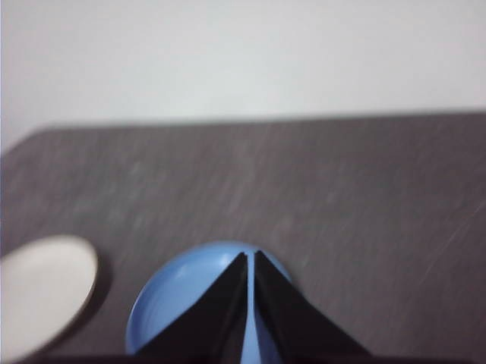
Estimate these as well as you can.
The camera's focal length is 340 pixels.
[request] how far ahead of the gripper tips is the blue plate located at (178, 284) along its axis
Round it. Say it as you would aloud.
[reply] twenty-seven centimetres
[request] From the hand camera, give the blue plate's vertical offset from the gripper centerline. Round it. Say it as you would aloud.
[reply] down: twenty-two centimetres
[request] How far do the fingertips need to slide left or right to match up with the blue plate? Round it. Say it as you would aloud.
[reply] left: ten centimetres
